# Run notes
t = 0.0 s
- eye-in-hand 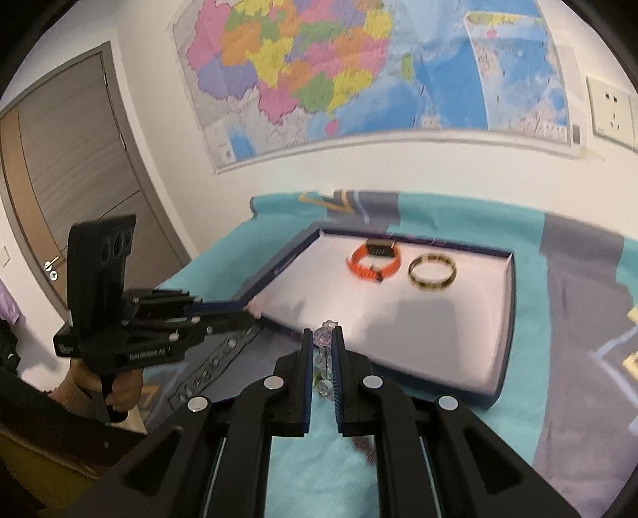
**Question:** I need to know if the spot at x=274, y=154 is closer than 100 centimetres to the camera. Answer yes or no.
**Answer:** Yes.

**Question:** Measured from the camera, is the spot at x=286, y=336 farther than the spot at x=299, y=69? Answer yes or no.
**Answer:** No.

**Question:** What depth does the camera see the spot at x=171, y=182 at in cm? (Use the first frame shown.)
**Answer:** 104.3 centimetres.

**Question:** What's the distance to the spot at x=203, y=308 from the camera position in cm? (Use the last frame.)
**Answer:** 19.2 centimetres.

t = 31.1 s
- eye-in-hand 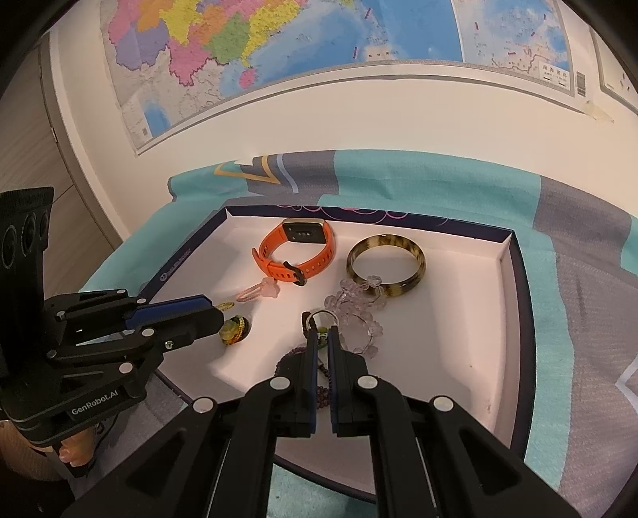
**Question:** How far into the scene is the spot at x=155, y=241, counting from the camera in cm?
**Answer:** 33.2 centimetres.

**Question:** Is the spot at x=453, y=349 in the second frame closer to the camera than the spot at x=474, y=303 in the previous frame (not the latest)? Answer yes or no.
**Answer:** Yes.

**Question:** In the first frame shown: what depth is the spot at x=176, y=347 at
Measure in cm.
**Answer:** 13.8 centimetres.

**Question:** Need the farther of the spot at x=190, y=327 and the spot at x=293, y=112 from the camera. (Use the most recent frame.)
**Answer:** The spot at x=293, y=112.

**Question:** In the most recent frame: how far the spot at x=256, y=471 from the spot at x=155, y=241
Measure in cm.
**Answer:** 39.8 centimetres.

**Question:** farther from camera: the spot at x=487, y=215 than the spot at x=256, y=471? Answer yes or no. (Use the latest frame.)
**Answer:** Yes.

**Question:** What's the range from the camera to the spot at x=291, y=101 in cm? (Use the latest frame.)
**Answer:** 26.2 centimetres.

